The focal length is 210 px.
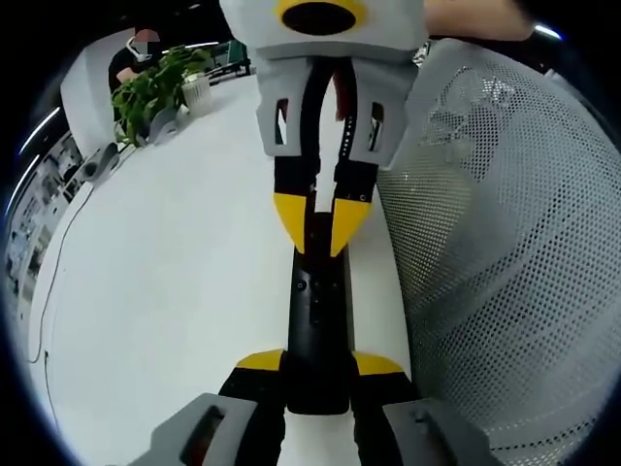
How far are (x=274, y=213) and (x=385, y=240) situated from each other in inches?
4.62

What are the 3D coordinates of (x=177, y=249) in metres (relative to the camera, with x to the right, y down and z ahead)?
(-0.160, 0.001, 0.189)

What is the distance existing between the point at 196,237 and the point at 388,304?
0.671 feet

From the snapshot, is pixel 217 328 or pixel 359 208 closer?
pixel 359 208

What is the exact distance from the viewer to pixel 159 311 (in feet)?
0.495

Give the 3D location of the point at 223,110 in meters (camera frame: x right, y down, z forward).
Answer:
(-0.267, -0.379, 0.424)

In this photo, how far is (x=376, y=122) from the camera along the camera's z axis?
0.320 ft

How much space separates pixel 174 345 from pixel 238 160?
0.841 ft

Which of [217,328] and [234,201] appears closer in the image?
[217,328]

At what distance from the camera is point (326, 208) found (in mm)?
209

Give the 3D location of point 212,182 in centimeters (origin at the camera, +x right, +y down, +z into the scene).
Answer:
(-15.1, -9.1, 24.6)

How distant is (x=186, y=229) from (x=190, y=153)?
0.665 feet

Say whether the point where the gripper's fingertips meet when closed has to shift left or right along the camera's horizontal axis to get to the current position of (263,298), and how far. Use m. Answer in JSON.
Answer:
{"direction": "left", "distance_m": 0.045}

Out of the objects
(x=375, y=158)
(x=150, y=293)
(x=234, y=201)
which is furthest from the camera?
(x=234, y=201)

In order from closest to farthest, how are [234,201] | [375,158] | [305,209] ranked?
[375,158] → [305,209] → [234,201]

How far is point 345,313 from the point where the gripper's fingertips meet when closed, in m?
0.032

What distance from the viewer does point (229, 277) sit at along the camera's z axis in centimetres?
17.2

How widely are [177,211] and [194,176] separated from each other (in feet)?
0.238

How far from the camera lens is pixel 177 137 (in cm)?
36.0

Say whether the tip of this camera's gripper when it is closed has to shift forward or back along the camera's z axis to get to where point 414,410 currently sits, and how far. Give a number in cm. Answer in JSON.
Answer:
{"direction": "back", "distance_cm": 7.5}

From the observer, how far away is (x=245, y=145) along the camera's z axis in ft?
0.968

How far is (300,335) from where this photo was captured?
137mm

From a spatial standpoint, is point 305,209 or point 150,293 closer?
point 305,209

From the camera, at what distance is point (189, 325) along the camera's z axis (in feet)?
0.481

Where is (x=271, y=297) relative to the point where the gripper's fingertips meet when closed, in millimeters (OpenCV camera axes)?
(-38, -9, 39)

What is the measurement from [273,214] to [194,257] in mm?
96

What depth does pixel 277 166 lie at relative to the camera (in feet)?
0.382
